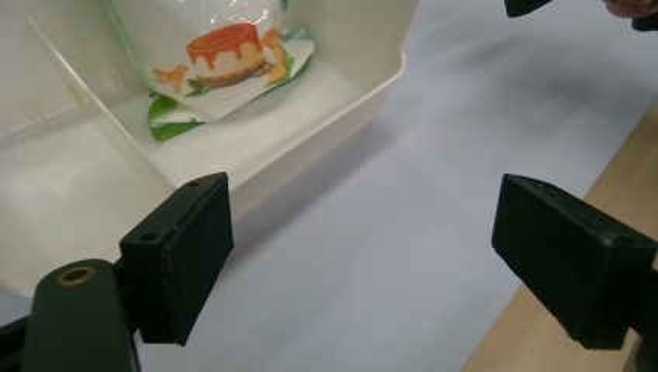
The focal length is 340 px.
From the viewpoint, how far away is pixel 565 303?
0.245 ft

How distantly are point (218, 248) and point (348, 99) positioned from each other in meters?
0.191

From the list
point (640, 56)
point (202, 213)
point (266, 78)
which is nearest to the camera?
point (202, 213)

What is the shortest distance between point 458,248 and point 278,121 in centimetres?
14.6

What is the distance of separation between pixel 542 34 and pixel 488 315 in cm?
32.6

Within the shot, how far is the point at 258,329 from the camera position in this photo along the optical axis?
16.7 centimetres

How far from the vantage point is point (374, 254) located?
0.199 m

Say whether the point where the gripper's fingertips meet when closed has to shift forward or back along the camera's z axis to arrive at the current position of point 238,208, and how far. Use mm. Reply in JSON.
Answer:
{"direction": "forward", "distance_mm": 65}

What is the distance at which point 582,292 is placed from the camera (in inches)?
2.76

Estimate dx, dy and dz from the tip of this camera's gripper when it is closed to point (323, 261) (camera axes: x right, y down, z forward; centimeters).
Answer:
(-1.3, 3.5, 7.8)

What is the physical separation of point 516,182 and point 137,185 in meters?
0.194

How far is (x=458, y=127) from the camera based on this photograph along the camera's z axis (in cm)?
26.6

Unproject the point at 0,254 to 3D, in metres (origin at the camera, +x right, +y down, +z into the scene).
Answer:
(-0.137, 0.029, 0.140)

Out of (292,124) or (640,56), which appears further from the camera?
(640,56)

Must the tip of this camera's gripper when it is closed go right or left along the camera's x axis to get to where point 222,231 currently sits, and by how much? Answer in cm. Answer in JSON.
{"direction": "left", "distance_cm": 3.9}

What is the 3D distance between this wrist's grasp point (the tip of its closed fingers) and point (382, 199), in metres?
0.109

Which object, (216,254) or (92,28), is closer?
(216,254)

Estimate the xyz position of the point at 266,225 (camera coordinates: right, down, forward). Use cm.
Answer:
(-3.7, 2.3, 19.7)

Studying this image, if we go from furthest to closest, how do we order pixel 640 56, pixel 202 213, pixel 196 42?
pixel 640 56, pixel 196 42, pixel 202 213

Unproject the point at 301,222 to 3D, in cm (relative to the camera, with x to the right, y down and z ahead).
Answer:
(-1.6, 2.2, 20.1)

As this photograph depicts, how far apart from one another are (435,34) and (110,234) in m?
0.320

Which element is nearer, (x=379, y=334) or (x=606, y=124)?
(x=379, y=334)

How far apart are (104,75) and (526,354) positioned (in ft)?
0.989

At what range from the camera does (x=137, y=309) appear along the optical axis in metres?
0.068

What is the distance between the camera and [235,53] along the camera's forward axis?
0.647 ft

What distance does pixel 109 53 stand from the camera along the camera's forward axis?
0.207 metres

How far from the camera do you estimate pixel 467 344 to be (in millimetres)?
181
